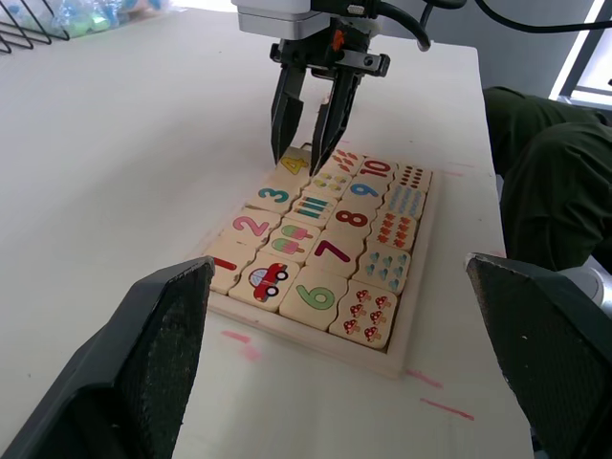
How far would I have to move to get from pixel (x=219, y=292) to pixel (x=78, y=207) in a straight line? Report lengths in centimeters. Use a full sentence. Pixel (x=219, y=292) and pixel (x=78, y=207) are 12.3 centimeters apart.
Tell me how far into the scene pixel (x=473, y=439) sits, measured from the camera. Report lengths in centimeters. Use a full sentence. The depth of pixel (x=473, y=439) is 15.3 centimeters.
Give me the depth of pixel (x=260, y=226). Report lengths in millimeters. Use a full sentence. Measured from the camera, pixel (x=260, y=226) is 241 millimeters away.
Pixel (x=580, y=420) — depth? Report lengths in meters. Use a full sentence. Measured from the camera, pixel (x=580, y=420) is 0.062 meters away.
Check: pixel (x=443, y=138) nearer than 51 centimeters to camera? Yes.
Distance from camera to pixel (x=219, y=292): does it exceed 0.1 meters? Yes.
